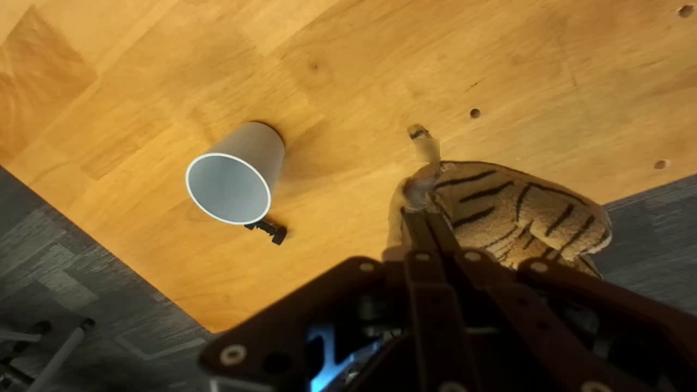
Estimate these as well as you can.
- Guess how far point (x=71, y=68) is from the lens. [millimeters]
- 400 millimetres.
- nearer the camera? the plush located at (x=518, y=212) or point (x=117, y=288)
- The plush located at (x=518, y=212).
- Along the viewing direction, how far away is point (x=548, y=316) in millimeters?
- 92 millimetres.
- distance from camera to point (x=631, y=269) in millimeters?
- 1354 millimetres.
- How far from the camera would you say point (x=224, y=323) is in millimeters?
- 639 millimetres.
- Range to point (x=88, y=347) in millimeters?
- 2444 millimetres.
